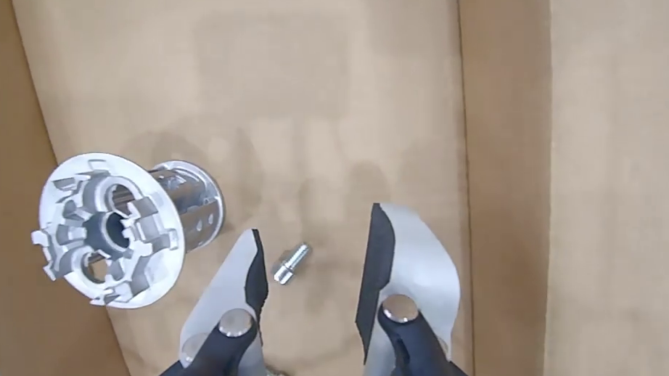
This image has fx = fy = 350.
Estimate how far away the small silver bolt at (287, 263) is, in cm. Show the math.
Actual size ≈ 2.2 cm
Edges: (276, 281), (303, 242)
Apparent size = √((303 - 276)² + (281 - 242)²) = 47 px
Depth = focal length · actual size / apparent size = 350 · 2.2 / 47 = 16.4 cm
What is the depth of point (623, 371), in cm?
9.6
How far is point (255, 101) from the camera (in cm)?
15.7
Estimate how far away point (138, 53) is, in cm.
15.8
